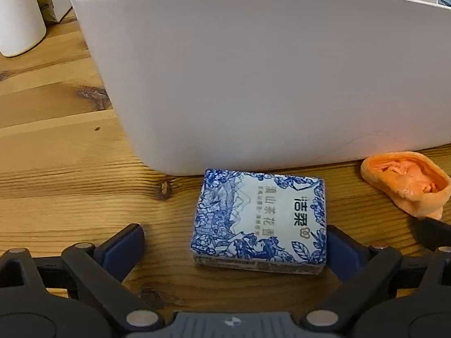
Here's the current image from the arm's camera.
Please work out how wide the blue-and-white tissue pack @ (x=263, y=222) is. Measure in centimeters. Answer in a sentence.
Side to side, the width of the blue-and-white tissue pack @ (x=263, y=222) is about 6.0cm.
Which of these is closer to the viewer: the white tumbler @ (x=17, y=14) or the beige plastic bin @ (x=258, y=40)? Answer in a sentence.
Between the white tumbler @ (x=17, y=14) and the beige plastic bin @ (x=258, y=40), the one closer to the camera is the beige plastic bin.
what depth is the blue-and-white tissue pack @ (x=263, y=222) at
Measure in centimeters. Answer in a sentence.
The blue-and-white tissue pack @ (x=263, y=222) has a depth from the camera of 13.5cm.
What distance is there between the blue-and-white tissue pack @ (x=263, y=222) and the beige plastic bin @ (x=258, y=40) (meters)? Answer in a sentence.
The direct distance between the blue-and-white tissue pack @ (x=263, y=222) and the beige plastic bin @ (x=258, y=40) works out to 0.079m.
